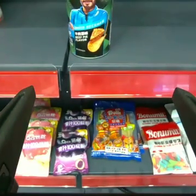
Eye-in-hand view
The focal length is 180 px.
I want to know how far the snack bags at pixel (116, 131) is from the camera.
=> ~25.0 in.
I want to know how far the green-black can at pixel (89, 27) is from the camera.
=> ~9.8 in.
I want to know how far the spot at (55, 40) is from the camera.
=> ~12.8 in.
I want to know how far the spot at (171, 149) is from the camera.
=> ~23.7 in.
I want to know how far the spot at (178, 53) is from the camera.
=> ~11.7 in.
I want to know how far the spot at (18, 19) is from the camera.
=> ~15.3 in.
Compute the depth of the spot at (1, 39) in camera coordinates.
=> ~12.9 in.
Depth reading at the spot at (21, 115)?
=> ~4.0 in.
